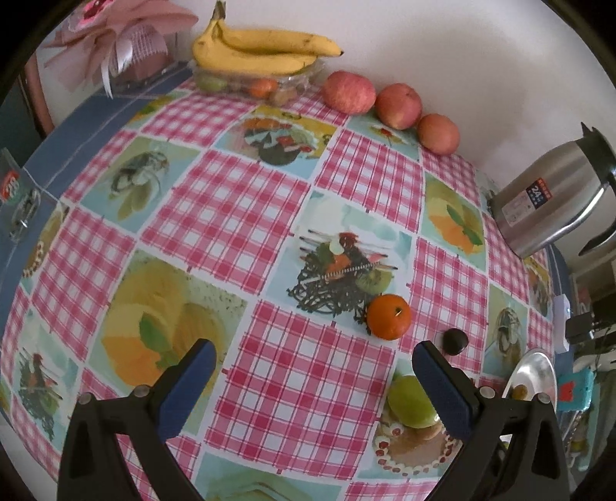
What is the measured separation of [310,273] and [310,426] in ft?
0.41

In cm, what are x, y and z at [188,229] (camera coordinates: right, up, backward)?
(-10.9, 3.6, -18.4)

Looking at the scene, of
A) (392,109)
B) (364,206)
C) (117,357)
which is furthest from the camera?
(392,109)

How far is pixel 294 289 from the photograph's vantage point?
18.8 cm

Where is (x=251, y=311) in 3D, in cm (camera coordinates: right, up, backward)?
(-4.6, -3.0, -17.4)

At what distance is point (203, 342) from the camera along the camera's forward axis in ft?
0.31

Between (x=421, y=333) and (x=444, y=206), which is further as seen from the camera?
(x=444, y=206)

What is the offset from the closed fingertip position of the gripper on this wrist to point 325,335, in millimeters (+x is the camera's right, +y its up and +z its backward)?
(10, -15, -50)

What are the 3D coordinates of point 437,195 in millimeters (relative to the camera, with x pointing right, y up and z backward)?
(165, 100, -271)

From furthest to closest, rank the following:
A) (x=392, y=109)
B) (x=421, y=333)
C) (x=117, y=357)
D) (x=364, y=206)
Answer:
(x=392, y=109)
(x=364, y=206)
(x=421, y=333)
(x=117, y=357)

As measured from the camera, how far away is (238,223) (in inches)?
7.74

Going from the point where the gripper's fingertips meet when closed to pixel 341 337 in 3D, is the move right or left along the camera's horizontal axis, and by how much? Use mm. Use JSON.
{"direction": "right", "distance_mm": 23}

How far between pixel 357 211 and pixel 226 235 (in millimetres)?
128

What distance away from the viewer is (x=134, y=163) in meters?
0.19

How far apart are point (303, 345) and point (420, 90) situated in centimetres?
41.6

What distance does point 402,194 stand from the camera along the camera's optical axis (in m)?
0.25

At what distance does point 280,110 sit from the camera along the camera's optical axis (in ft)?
0.88

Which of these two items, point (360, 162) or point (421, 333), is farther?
point (360, 162)

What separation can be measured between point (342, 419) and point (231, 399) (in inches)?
3.40

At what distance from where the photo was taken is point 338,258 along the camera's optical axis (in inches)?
8.13

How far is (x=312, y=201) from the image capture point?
22.1cm

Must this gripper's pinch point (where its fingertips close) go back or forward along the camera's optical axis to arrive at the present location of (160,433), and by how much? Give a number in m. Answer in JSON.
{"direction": "back", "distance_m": 0.080}

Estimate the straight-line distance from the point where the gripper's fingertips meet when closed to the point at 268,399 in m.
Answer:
0.07

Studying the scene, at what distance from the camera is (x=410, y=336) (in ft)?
0.64

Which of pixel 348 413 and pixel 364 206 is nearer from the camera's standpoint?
pixel 348 413

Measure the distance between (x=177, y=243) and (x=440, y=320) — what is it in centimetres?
25.5

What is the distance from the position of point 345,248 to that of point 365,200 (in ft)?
0.21
